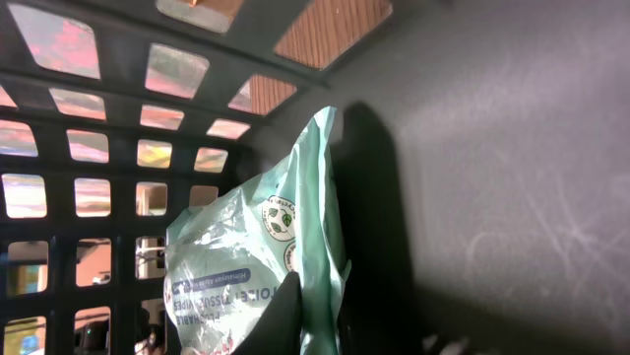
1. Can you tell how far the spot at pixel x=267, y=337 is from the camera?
about 61 mm
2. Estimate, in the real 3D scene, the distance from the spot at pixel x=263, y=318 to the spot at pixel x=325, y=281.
about 21 mm
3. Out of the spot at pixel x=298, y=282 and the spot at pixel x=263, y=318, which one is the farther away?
the spot at pixel x=298, y=282
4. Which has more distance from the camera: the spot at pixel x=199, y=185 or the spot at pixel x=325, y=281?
the spot at pixel x=199, y=185
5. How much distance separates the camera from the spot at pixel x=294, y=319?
about 71 mm
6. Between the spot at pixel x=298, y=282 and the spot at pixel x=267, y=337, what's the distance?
about 28 mm
